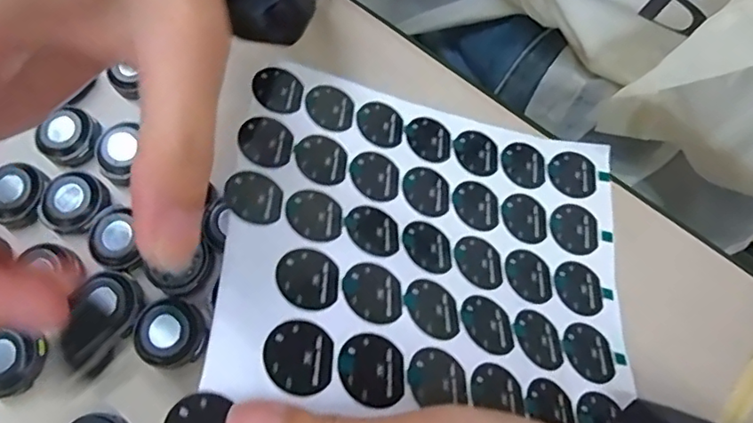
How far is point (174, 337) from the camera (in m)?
0.24
